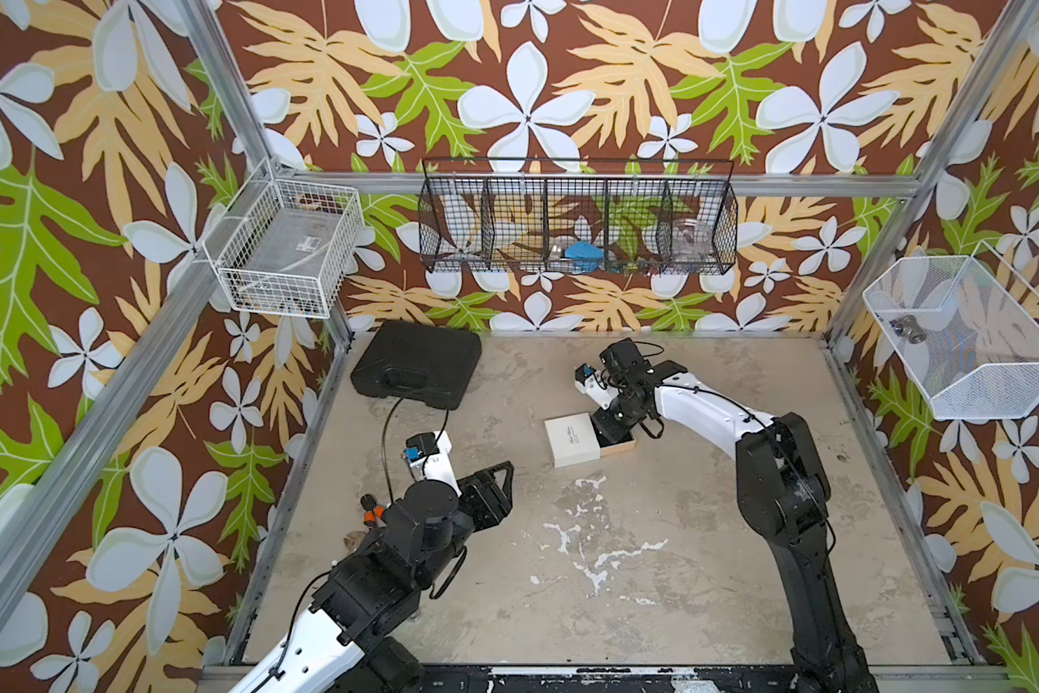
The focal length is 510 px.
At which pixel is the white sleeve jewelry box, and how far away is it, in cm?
(572, 438), 100.7 cm
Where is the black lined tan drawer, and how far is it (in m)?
(625, 442), 1.008 m
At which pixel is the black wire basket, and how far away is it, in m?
(514, 214), 0.996 m
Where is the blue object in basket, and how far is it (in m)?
(585, 255), 0.956 m
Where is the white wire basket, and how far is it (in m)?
(285, 244), 0.868 m
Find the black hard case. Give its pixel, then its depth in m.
(416, 360), 1.125 m
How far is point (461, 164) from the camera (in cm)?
93.5
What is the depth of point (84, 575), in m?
0.58
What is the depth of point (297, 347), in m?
1.07
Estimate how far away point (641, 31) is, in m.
0.77
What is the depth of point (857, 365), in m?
1.19
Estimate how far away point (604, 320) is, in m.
1.24
